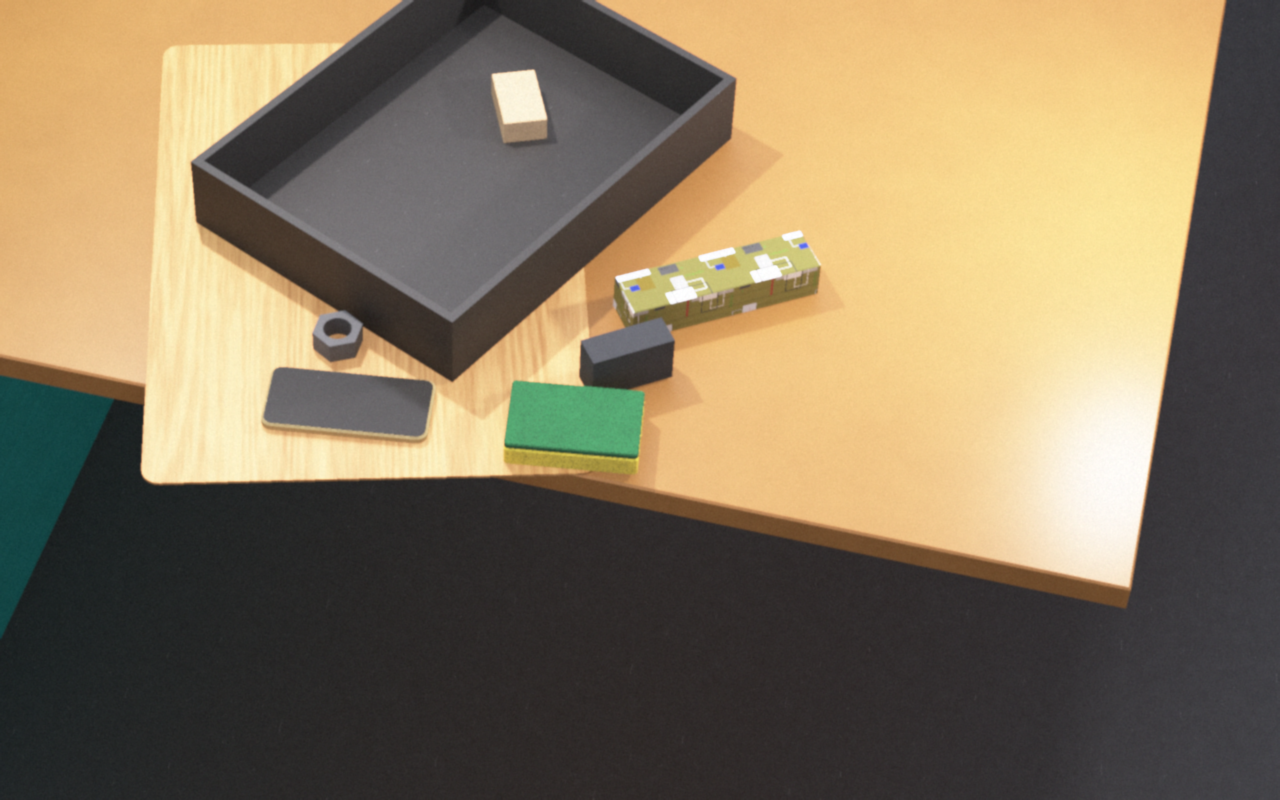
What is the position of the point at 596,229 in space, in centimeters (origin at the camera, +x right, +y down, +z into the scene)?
(-3.8, -15.1, 273.0)

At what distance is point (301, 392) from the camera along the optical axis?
2.622 m

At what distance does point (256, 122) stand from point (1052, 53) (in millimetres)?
775

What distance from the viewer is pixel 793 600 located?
343.6cm

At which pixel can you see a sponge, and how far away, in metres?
[574, 427], 2.585 metres

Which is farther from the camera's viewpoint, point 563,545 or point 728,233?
point 563,545

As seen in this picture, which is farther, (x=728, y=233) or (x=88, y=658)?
(x=88, y=658)

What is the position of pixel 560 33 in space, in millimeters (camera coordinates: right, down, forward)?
(-75, -347, 2923)

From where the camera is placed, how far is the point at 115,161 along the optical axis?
9.235 feet

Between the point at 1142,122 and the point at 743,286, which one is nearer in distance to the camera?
the point at 743,286

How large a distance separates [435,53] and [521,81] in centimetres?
10.7

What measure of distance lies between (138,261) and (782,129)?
1.999 ft

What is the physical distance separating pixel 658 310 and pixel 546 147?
9.86 inches

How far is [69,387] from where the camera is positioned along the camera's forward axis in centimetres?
266.0

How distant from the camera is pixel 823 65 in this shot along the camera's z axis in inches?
115.92

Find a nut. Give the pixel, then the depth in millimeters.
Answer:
[334, 327], 2673 millimeters

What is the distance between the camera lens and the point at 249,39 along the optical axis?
2933 mm

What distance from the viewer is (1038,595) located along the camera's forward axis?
3.456 meters

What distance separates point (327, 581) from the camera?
3425 millimetres
